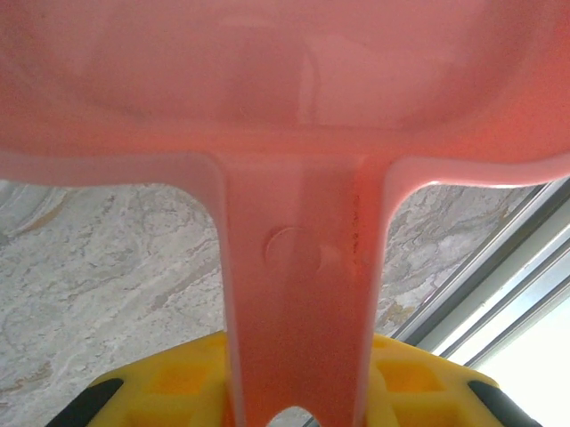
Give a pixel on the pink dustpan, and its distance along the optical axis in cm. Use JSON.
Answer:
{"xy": [293, 107], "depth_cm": 8.8}

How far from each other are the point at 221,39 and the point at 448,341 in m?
0.222

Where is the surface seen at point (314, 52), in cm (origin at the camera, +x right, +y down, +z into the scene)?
(0.6, -4.0, 8.5)

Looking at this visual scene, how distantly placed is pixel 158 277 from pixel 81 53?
0.297 ft

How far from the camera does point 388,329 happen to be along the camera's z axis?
19.9cm

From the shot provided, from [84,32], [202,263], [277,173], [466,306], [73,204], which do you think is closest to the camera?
[277,173]

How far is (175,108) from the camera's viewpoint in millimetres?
85

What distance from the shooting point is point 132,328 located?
15.8cm

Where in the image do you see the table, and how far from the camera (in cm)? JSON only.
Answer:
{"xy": [107, 267], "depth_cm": 13.6}

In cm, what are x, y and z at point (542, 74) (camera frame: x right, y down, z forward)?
(5.6, -3.1, 7.6)

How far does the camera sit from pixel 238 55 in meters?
0.083

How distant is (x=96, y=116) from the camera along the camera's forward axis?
81 mm

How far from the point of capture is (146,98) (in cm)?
8.4

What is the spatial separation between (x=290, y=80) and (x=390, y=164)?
4.7cm

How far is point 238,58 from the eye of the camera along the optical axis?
0.084 meters

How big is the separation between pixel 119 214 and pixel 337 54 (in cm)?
9.1

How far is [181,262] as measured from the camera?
142 millimetres

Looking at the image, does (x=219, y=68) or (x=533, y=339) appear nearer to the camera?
(x=219, y=68)
